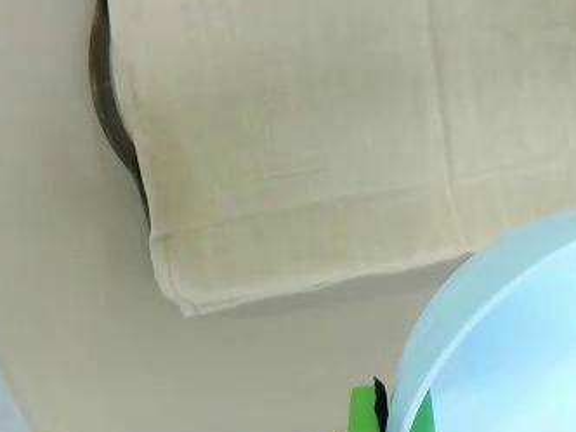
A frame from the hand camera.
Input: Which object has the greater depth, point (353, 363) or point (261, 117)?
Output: Farther: point (353, 363)
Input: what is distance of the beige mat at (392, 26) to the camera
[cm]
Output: About 37.9 centimetres from the camera.
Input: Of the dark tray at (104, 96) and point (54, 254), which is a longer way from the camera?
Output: Point (54, 254) sits farther back.
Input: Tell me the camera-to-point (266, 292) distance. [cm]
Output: Point (266, 292) sits about 42.3 centimetres away.
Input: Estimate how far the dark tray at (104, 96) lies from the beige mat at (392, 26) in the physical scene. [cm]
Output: ~18.2 centimetres
